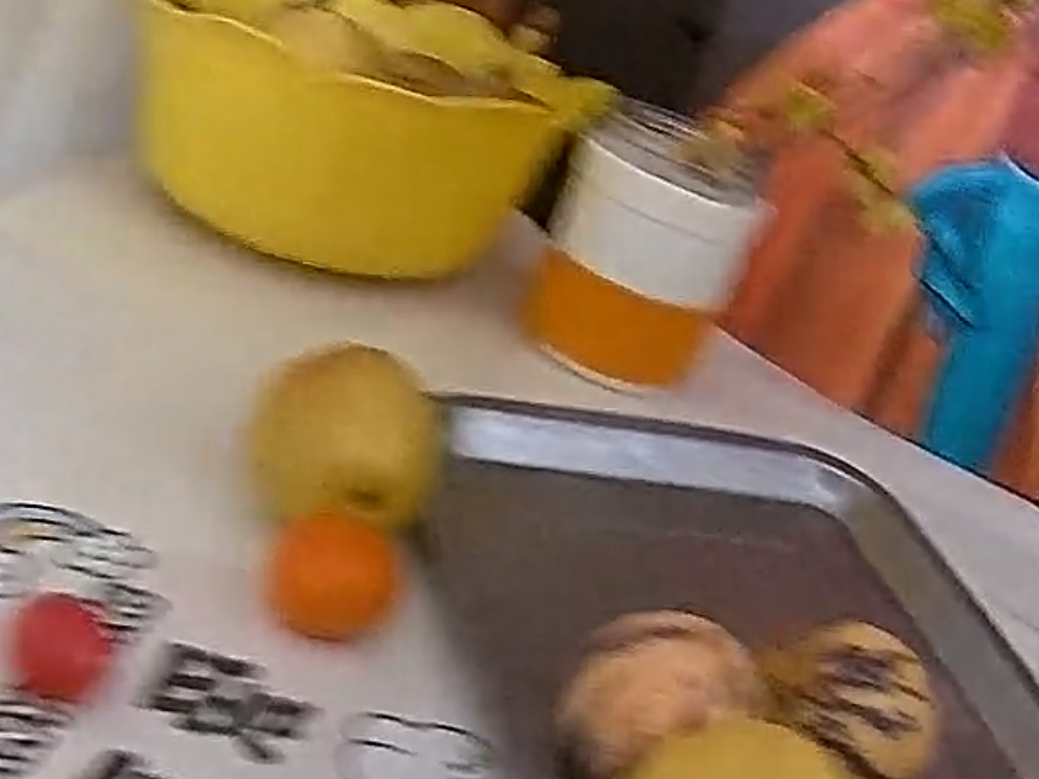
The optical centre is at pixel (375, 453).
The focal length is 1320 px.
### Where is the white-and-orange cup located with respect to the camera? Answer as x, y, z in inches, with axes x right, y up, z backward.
4.3, 3.5, -20.1

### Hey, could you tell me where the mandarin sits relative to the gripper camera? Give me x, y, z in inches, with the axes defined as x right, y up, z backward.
-0.3, -0.9, -12.7

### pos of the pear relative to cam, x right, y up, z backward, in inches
-0.3, 0.5, -13.6

